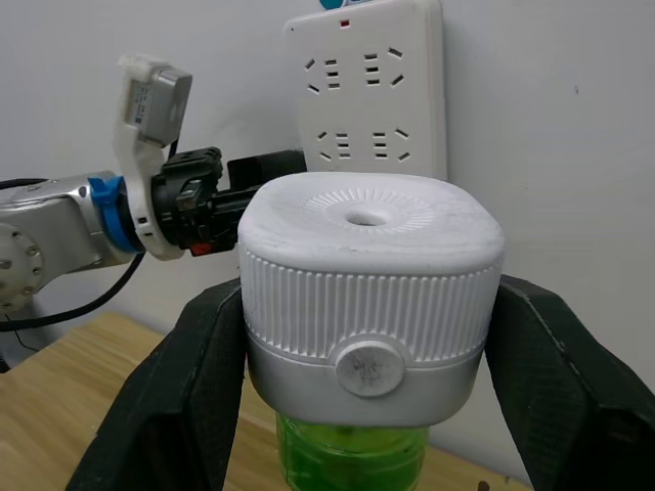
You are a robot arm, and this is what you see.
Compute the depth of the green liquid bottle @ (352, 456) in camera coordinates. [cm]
9.1 cm
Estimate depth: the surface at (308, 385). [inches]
3.1 in
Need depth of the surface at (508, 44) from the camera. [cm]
20.3 cm
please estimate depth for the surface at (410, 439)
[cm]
9.2 cm
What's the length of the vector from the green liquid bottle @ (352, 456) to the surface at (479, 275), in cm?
5.1 cm
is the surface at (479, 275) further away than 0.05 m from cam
yes
